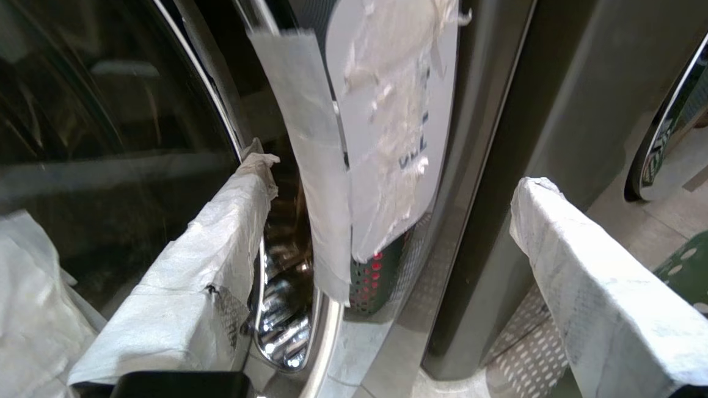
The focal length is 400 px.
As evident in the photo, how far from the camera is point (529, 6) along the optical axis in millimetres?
178

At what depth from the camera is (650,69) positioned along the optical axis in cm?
23.8

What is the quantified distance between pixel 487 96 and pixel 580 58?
0.154ft

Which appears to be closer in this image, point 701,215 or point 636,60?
point 636,60

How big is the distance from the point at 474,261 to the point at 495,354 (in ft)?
1.17

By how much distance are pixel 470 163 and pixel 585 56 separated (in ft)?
0.27

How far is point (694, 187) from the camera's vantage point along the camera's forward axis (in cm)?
89.6

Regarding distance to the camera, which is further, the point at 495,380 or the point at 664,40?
the point at 495,380

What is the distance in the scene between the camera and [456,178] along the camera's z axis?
0.837 feet

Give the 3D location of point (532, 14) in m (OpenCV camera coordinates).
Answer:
(0.082, -0.085, 0.181)

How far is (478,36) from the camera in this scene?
0.19m

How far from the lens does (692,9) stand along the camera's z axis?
0.701ft

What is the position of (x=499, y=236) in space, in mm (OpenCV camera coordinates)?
(112, 29, 306)

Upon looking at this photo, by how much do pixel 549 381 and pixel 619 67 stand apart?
47.0 centimetres

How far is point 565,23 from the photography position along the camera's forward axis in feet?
0.60

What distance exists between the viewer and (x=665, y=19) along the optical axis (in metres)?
0.21

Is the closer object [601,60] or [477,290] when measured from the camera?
[601,60]
